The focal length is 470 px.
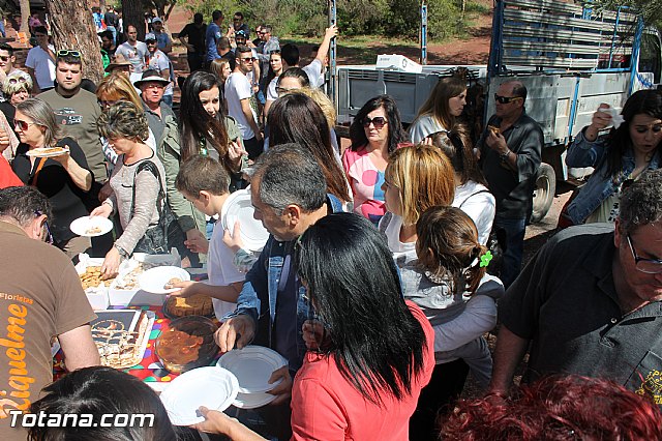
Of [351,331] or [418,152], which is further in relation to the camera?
[418,152]

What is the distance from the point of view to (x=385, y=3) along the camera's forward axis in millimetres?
25609

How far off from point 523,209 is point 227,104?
150 inches

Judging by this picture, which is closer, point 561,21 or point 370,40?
point 561,21

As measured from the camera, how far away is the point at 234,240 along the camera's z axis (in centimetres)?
251

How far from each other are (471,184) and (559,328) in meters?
1.38

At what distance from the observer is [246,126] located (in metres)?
5.66

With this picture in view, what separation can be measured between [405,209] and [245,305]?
0.97 m

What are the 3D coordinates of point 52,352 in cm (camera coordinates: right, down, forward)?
(-127, 60, 213)

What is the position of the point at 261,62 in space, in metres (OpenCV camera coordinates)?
(-1.50, -3.39, 10.05)

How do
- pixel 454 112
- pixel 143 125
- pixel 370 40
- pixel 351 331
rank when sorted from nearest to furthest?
pixel 351 331
pixel 143 125
pixel 454 112
pixel 370 40

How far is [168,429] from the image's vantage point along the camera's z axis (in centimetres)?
132

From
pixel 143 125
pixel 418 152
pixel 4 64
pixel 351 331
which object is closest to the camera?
pixel 351 331

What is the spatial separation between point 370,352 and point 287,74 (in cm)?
391

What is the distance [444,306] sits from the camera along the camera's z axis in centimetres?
226

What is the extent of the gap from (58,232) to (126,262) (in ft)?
4.01

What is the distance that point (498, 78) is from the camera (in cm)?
536

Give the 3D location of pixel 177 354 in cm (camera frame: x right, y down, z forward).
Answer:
(-76, 66, 232)

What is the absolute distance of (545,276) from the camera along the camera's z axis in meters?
1.77

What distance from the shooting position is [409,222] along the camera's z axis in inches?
98.7

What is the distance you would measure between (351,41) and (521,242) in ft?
76.1

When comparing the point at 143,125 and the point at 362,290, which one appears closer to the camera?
the point at 362,290

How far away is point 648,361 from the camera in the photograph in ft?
5.02
